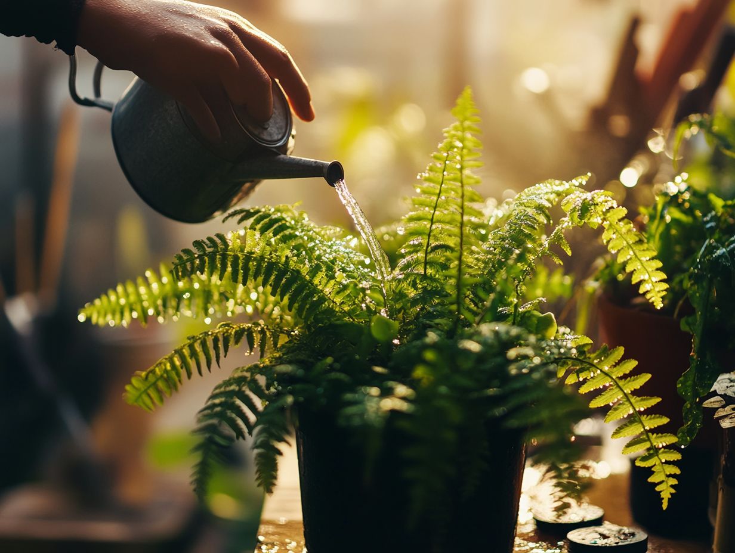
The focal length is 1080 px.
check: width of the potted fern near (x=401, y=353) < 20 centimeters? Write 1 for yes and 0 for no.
0
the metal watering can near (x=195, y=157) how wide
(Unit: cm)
11.7 centimeters
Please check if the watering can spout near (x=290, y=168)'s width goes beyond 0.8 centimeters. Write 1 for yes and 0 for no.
1
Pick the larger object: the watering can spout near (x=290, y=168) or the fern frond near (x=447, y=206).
the fern frond
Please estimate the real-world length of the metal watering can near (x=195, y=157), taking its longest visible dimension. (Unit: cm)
26.5 centimeters
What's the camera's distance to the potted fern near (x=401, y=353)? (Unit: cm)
81.3 centimeters
